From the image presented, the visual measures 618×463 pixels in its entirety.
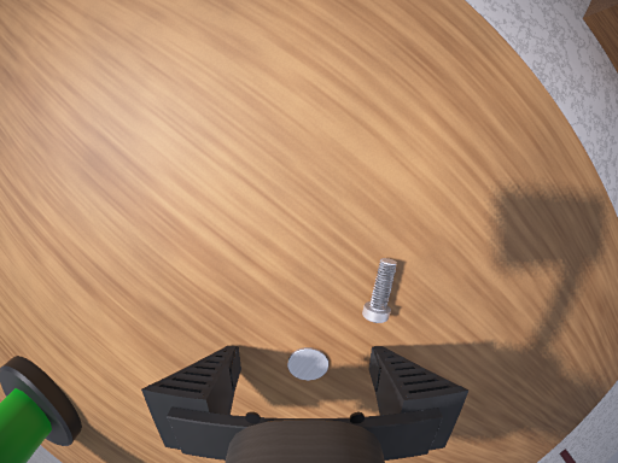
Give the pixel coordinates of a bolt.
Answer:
(380, 293)

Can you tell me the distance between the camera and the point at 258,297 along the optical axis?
136 mm

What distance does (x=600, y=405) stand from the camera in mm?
1139

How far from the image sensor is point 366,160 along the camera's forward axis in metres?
0.122

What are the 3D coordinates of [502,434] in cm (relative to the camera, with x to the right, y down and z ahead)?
(15.4, 16.2, 16.7)

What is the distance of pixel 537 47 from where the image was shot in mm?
704

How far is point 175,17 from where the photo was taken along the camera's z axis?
0.106 meters

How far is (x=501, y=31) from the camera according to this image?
701 mm

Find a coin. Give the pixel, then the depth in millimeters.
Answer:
(308, 363), 143 millimeters

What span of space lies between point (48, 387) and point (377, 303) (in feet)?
0.816

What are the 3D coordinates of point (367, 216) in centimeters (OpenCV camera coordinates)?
(2.5, -0.6, 12.8)

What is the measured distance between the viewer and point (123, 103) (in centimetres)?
11.5

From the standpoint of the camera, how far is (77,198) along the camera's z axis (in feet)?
0.411
